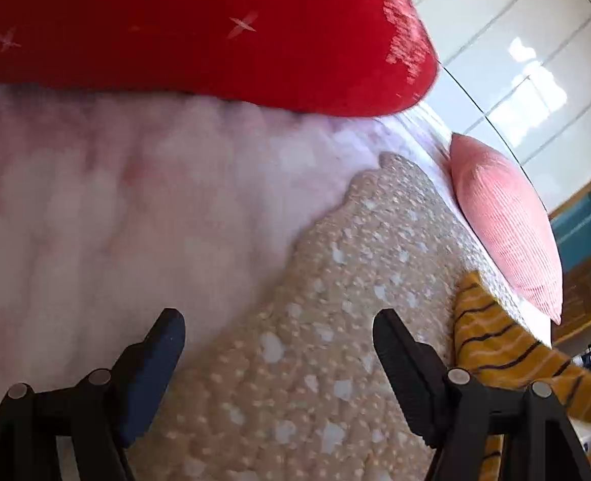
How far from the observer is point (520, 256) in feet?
1.700

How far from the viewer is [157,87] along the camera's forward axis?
19.1 cm

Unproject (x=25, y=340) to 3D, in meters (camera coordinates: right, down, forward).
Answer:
(-0.100, 0.039, 0.080)

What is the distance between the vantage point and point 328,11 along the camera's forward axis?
181mm

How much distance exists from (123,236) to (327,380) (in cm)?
13.3

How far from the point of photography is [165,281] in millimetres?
139

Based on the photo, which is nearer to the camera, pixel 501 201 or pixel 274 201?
pixel 274 201

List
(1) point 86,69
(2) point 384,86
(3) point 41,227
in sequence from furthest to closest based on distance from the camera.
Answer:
(2) point 384,86
(1) point 86,69
(3) point 41,227

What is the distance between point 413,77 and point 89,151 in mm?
369

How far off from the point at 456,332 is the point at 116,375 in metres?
0.323

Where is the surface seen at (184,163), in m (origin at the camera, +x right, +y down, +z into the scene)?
(-0.071, -0.049, 0.187)

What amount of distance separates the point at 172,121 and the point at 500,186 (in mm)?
552

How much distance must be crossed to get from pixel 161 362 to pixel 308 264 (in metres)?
0.132

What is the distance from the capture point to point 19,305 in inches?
3.31

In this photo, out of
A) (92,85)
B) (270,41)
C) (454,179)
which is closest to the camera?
(92,85)

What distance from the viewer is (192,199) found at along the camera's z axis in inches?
6.95

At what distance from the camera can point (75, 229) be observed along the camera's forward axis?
0.387ft

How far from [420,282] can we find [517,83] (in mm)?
2073

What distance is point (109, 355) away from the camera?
0.102 metres

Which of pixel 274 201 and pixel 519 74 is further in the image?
pixel 519 74

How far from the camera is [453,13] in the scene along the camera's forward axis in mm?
1445

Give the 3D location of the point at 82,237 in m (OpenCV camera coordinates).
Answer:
(-0.097, 0.000, 0.119)

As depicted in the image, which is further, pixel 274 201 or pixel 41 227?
pixel 274 201
